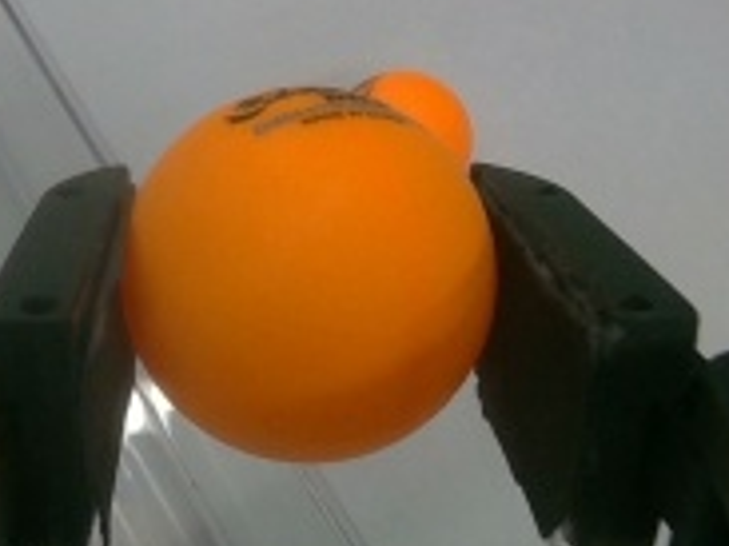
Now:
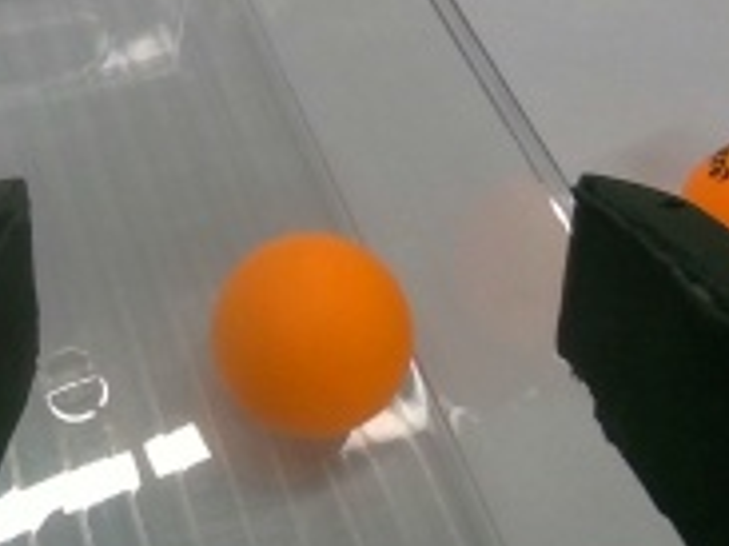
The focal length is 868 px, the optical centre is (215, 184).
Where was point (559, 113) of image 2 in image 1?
[232, 73]
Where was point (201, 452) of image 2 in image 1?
out of view
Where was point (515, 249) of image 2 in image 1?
hidden
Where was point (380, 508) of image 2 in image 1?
hidden
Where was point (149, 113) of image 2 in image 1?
out of view
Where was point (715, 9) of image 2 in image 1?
out of view
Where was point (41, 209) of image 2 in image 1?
out of view
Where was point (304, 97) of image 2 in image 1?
out of view
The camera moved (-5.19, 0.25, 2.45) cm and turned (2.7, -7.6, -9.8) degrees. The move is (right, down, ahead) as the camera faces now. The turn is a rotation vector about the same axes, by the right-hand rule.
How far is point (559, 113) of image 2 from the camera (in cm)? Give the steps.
Match in image 1: (232, 73)
Lens distortion: small
Without the rotation = (232, 73) rotated by (-2.7, 7.6, 9.8) degrees = (363, 127)
Shift in x = 363 - 559 = -196 px
Pixels from centre = 363 - 215 = 148 px
Depth = (focal length * move right - pixels from centre * move ahead) / shift = (868 * (-5.19) - 148 * 2.45) / (-196) = (-4504.92 - 362.6) / (-196) = -4867.52 / (-196) = 24.8 cm
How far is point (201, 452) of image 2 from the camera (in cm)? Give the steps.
Match in image 1: out of view, so can't triangulate
Depth by eye ~ 18.5 cm
